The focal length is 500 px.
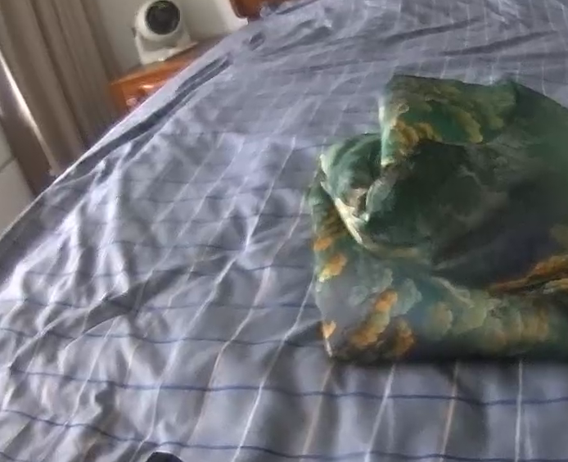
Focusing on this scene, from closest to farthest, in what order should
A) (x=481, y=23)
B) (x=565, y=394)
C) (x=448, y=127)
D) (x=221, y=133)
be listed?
(x=565, y=394) → (x=448, y=127) → (x=221, y=133) → (x=481, y=23)

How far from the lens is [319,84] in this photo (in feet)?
3.416

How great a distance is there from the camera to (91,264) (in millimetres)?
658

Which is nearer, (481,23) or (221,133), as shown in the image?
(221,133)

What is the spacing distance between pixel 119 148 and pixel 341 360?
82.8 centimetres

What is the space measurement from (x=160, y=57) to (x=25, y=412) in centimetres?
216.5

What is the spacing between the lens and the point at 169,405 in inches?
16.59

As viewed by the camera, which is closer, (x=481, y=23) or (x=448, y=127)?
(x=448, y=127)

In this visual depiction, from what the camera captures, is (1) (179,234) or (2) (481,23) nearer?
(1) (179,234)

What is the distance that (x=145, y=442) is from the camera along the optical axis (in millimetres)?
396

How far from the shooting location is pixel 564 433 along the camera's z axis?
0.946 ft

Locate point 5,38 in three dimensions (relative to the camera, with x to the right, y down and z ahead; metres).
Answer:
(-1.307, -0.911, 1.945)

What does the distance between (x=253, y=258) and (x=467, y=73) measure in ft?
2.130

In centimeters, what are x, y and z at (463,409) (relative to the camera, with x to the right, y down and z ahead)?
(12.8, 12.9, 33.2)

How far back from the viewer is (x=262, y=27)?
1798mm

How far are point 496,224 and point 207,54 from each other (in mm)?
1616

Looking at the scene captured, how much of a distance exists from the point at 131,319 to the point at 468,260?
367mm

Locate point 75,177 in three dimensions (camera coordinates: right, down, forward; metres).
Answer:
(-0.443, -0.125, 1.005)

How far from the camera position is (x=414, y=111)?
0.426m

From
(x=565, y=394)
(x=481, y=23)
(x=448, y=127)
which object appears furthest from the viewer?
(x=481, y=23)

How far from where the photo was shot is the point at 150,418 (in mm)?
418

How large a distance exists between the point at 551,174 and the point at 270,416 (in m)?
0.288

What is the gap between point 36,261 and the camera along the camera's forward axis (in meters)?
0.723
